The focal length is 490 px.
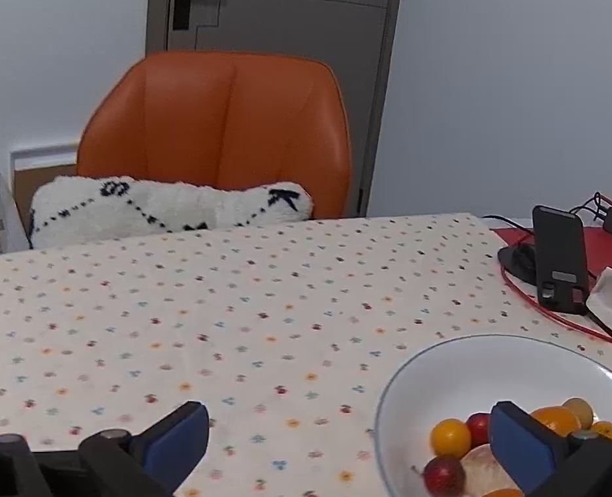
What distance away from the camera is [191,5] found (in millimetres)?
1450

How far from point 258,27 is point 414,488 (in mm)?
1616

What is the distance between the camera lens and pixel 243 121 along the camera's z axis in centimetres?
80.8

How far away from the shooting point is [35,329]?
1.154 ft

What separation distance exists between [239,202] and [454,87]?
3.143 ft

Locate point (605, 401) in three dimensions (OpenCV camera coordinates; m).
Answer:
(0.211, 0.105, 0.284)

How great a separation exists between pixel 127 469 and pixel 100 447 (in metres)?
0.013

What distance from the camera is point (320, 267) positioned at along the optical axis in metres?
0.473

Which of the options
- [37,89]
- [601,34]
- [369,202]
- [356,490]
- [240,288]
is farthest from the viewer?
[369,202]

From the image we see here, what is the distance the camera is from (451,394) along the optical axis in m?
0.298

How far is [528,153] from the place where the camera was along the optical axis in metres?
1.133

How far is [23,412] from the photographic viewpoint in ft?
0.900

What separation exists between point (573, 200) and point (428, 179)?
0.629 meters

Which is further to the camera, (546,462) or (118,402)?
(118,402)

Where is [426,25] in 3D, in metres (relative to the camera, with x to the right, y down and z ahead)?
(0.392, -0.770, 1.501)

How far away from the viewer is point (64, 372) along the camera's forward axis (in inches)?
12.30

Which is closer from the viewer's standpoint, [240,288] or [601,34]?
[240,288]

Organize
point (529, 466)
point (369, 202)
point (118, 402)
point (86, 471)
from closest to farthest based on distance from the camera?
1. point (86, 471)
2. point (529, 466)
3. point (118, 402)
4. point (369, 202)

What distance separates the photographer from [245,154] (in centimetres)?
81.5

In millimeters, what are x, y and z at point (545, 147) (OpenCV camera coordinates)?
(576, -257, 1069)

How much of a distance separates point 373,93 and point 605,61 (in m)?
1.041

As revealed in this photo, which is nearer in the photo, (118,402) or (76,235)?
(118,402)

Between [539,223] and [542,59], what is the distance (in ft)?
2.625
